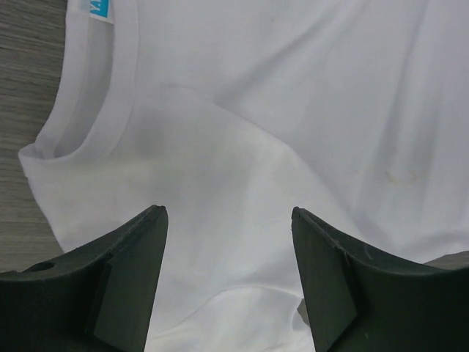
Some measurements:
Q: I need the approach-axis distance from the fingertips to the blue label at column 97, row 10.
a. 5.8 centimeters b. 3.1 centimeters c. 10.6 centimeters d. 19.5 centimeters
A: c
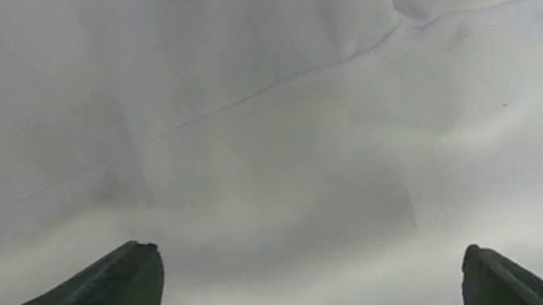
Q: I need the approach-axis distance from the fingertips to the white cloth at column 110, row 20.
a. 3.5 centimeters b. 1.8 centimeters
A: a
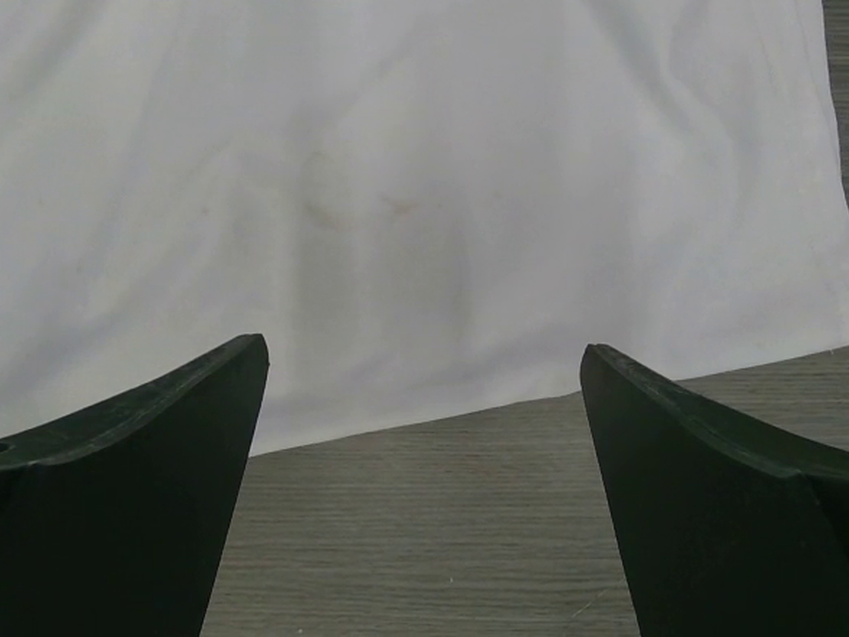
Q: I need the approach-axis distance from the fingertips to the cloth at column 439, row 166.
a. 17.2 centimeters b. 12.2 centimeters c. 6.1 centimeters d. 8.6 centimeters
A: b
